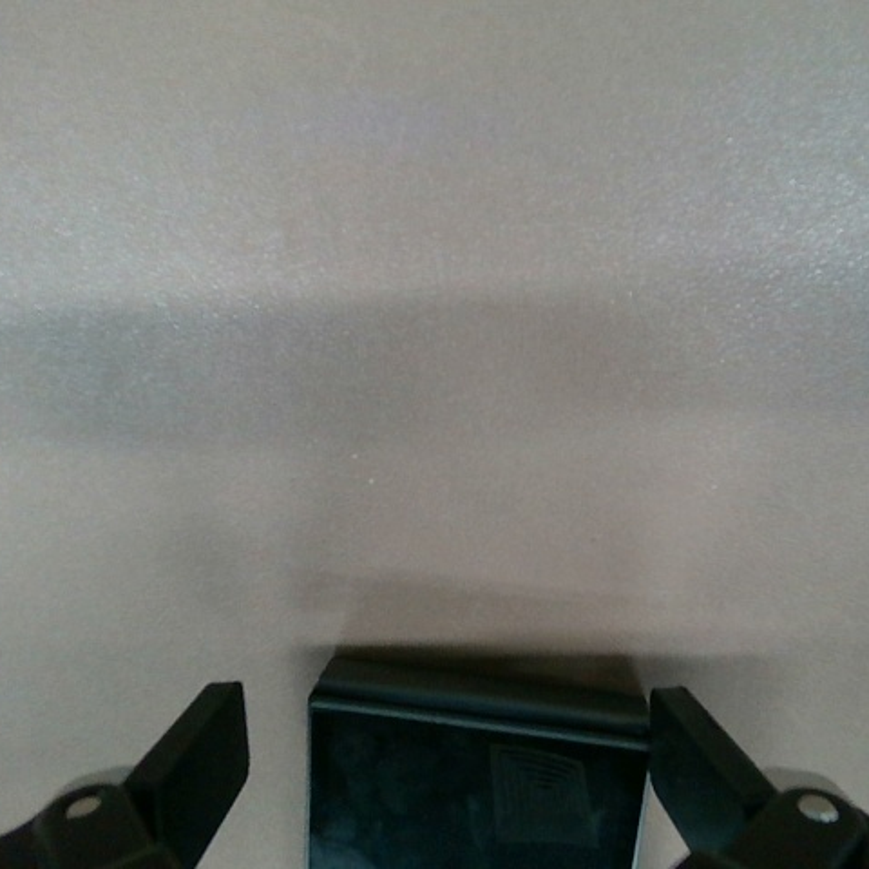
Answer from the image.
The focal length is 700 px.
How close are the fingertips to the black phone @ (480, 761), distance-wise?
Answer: My estimate: 25 mm.
